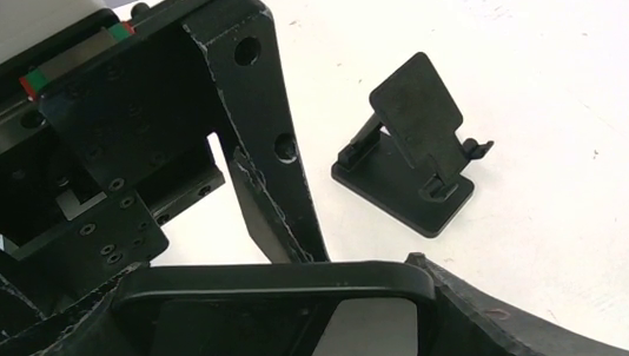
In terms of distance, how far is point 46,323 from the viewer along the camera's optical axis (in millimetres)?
91

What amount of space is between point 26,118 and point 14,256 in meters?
0.04

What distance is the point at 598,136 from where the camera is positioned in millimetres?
499

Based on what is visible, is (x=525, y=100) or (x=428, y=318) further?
(x=525, y=100)

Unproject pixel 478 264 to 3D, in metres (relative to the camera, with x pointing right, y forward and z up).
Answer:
(0.132, 0.416, -0.070)

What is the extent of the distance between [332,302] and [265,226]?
0.07 m

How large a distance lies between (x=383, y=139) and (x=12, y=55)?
400mm

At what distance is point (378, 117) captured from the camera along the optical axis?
0.42 metres

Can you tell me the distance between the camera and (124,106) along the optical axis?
136 millimetres

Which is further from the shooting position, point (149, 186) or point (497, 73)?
point (497, 73)

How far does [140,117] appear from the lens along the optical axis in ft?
0.47

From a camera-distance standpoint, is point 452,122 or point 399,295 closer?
point 399,295

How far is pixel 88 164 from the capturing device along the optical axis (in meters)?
0.14

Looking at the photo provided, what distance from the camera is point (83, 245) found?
16.0 centimetres

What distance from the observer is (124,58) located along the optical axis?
125 millimetres

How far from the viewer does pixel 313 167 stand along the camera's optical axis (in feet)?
1.60

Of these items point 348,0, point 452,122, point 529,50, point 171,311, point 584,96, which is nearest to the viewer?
point 171,311

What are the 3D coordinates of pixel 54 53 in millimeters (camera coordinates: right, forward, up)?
(-65, 125, 31)

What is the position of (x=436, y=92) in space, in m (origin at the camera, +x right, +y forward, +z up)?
(0.093, 0.404, 0.066)

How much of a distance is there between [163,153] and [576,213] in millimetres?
395

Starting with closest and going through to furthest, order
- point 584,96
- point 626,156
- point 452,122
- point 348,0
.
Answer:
point 452,122 → point 626,156 → point 584,96 → point 348,0

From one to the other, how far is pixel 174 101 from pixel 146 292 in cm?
6.3

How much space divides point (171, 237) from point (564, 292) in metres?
0.33
